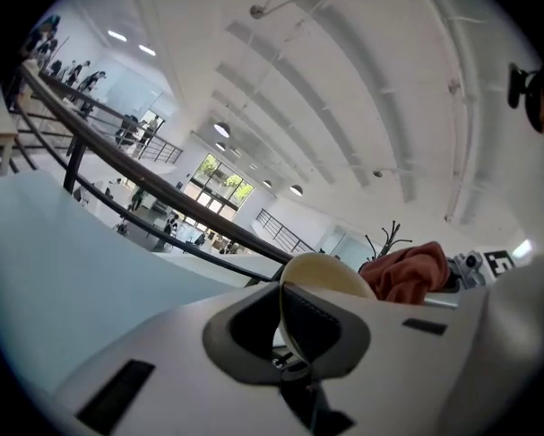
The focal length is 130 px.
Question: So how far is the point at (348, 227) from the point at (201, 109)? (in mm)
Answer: Best guess: 7030 millimetres.

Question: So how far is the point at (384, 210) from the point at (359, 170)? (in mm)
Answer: Best guess: 1439 millimetres.

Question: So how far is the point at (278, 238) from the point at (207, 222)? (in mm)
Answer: Best guess: 5753 millimetres.

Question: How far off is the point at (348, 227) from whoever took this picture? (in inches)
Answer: Its depth is about 157.2 inches.

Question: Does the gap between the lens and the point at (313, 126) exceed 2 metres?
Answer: Yes.

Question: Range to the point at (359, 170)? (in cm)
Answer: About 351.9 centimetres.

